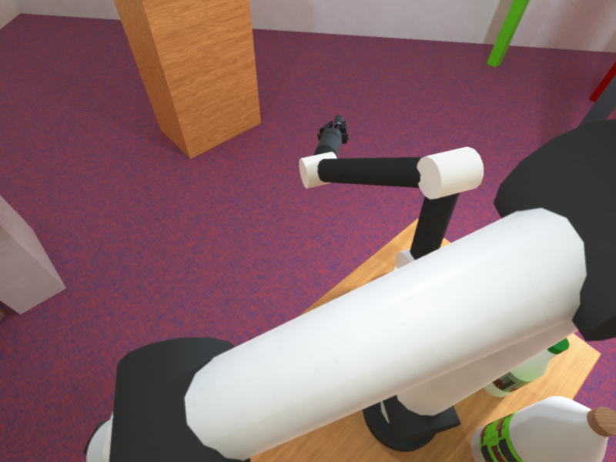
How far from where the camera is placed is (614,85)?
5.738 ft

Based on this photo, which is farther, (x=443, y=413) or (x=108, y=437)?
(x=443, y=413)

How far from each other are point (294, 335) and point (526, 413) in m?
0.46

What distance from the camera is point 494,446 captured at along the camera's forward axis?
60.1 cm

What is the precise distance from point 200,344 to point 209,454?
0.275 ft

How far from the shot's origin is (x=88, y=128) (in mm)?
2480

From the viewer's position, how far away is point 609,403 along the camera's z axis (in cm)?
150.7

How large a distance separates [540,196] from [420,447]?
572 mm

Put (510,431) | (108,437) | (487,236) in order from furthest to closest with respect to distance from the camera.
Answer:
(510,431) > (108,437) > (487,236)

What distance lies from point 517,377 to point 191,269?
1527 mm

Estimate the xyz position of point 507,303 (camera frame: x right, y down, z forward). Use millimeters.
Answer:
(129, 47, 238)

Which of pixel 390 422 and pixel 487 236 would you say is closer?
pixel 487 236

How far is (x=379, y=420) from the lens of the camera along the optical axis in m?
0.68

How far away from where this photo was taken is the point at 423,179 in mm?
637

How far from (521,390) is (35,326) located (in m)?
1.88

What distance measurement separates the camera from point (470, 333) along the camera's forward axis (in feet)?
0.80

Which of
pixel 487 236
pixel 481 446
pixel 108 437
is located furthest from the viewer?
pixel 481 446

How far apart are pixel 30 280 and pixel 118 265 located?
0.36m

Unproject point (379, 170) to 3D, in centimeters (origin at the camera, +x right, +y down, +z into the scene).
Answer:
(13.9, -11.7, 71.2)

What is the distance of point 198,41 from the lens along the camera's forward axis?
6.162 feet

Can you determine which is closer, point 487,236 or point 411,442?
point 487,236

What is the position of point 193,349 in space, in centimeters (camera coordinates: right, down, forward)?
(-9.7, 10.0, 31.1)

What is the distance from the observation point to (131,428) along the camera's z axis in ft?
0.91
